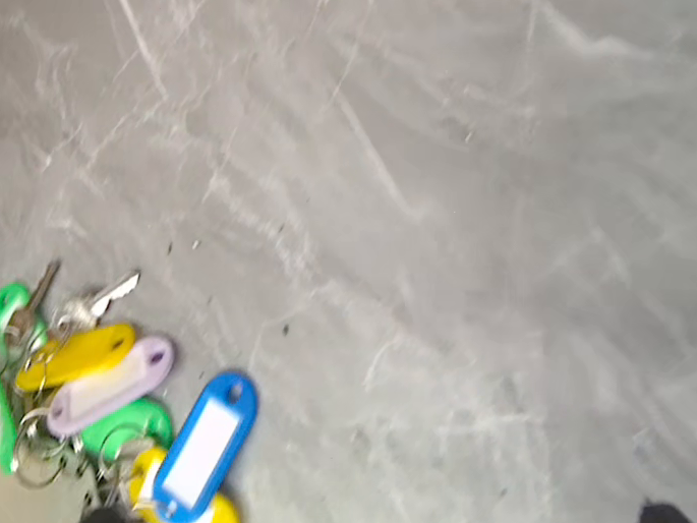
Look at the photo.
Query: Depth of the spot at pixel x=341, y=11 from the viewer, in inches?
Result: 10.1 in
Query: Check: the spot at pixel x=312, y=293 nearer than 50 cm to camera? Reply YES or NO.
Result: YES
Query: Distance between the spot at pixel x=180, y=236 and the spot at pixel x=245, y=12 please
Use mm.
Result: 91 mm
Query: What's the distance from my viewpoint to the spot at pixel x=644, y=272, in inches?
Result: 7.6 in
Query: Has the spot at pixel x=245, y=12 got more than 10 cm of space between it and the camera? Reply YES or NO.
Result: YES
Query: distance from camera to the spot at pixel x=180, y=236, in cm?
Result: 27.8 cm
